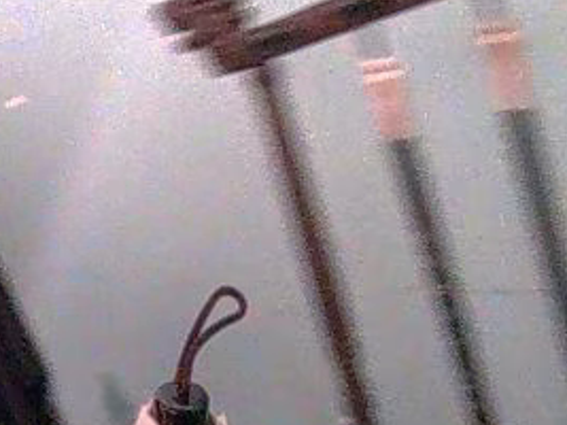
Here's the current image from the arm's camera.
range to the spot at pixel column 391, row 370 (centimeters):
54.9
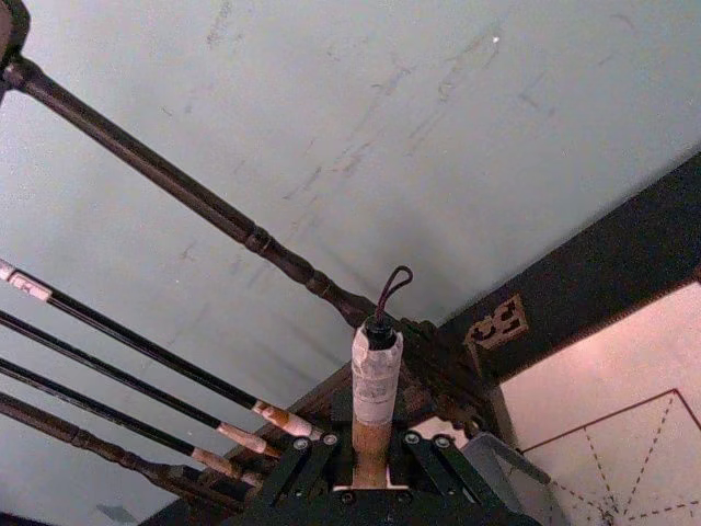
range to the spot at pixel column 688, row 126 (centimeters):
28.5
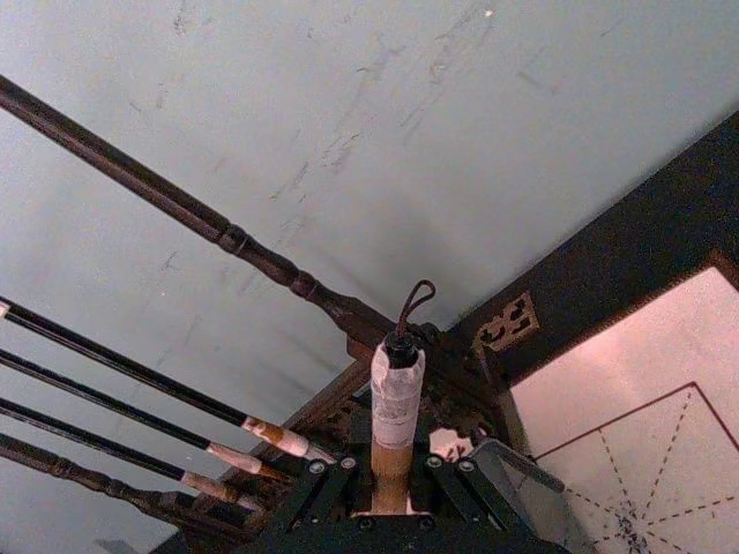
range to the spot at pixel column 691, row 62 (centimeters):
26.5
